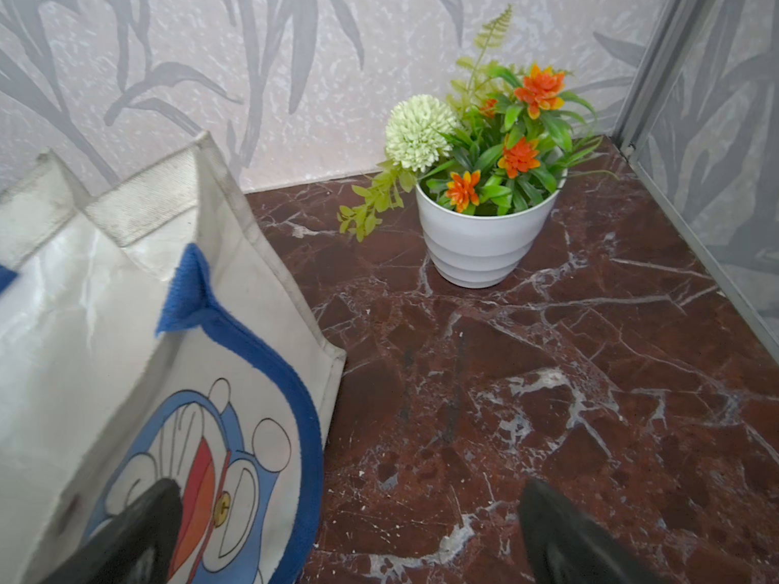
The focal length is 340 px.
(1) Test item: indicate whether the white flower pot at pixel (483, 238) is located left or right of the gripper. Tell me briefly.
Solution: Right, judging by the image.
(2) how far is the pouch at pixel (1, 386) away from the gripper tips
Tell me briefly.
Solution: Approximately 9.0 in.
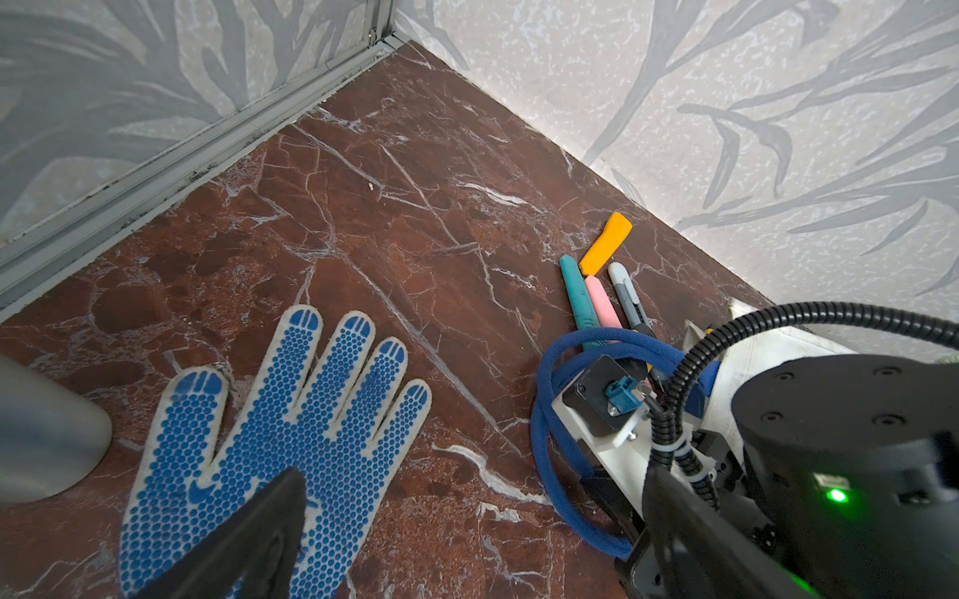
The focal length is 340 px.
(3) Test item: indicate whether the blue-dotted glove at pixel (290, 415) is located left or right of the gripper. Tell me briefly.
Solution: Left, judging by the image.
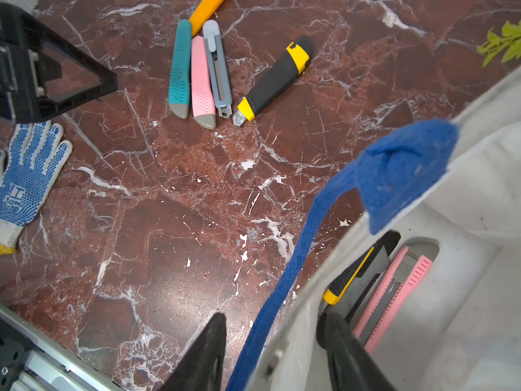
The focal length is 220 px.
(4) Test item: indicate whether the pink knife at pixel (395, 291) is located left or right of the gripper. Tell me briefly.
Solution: Right, judging by the image.
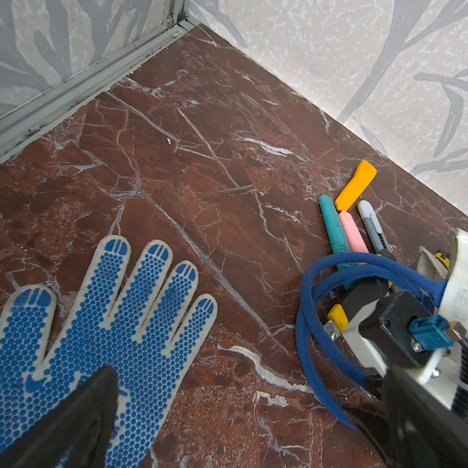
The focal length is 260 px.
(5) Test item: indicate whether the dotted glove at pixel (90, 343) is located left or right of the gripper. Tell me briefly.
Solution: Left, judging by the image.
